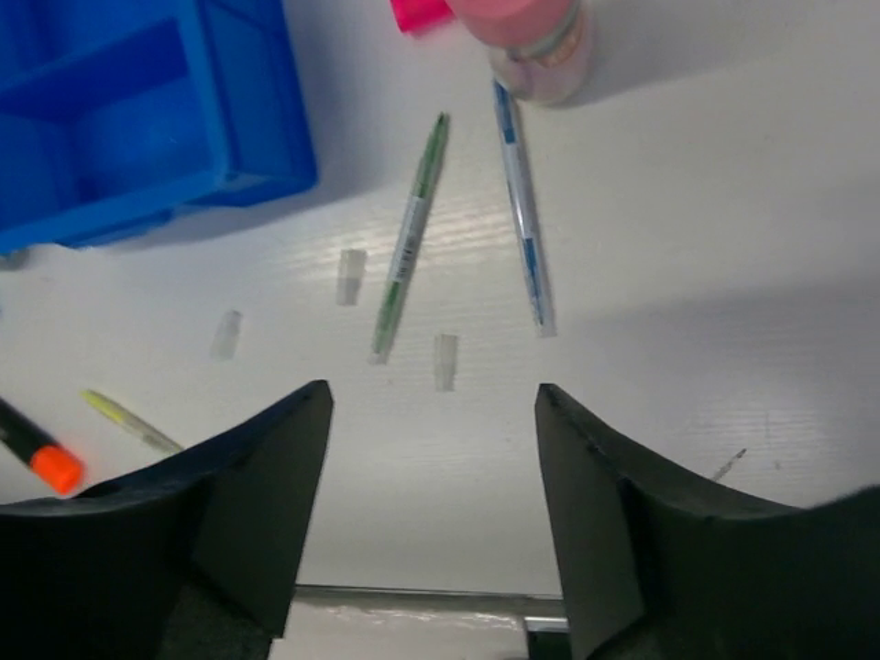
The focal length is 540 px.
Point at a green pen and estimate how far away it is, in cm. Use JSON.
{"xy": [429, 168], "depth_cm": 29.3}
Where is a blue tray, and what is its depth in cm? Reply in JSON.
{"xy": [145, 109], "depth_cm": 33.9}
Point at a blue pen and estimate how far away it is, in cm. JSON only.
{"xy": [520, 191], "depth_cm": 27.8}
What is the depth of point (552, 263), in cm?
28.2
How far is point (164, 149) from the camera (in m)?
0.34
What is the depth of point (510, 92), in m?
0.26
